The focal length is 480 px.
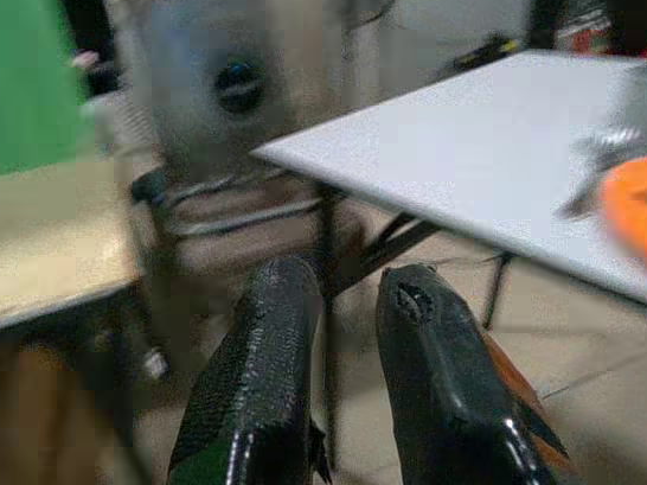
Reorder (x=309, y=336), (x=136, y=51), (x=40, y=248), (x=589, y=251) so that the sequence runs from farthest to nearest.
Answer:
(x=136, y=51) > (x=40, y=248) > (x=589, y=251) > (x=309, y=336)

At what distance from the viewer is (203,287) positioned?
2.803 feet

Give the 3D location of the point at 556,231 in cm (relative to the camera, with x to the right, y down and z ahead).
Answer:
(18.8, -0.9, 39.6)

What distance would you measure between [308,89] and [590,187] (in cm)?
61.4

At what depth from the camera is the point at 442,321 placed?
7.3 cm

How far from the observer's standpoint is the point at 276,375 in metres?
0.064

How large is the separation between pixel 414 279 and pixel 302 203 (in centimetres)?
84.0

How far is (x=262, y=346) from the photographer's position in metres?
0.068

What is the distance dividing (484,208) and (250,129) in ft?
1.929

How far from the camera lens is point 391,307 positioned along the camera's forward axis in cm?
8.5

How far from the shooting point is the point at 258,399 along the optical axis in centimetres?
6.0

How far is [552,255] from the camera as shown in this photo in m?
0.371

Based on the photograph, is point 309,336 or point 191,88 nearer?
point 309,336

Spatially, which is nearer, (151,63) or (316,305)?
(316,305)

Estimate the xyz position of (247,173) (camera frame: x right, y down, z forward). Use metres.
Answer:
(-0.162, -0.144, 1.007)

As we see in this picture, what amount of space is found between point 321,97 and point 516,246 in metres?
0.668

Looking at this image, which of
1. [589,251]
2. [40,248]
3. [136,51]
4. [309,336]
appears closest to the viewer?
[309,336]

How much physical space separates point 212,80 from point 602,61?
0.687 metres

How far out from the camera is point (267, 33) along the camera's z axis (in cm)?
87.2

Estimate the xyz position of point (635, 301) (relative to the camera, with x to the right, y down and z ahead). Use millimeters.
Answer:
(211, 40, 332)

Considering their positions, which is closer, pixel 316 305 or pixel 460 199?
pixel 316 305

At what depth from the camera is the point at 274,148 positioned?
2.023 ft

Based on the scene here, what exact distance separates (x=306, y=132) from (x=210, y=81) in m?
0.297
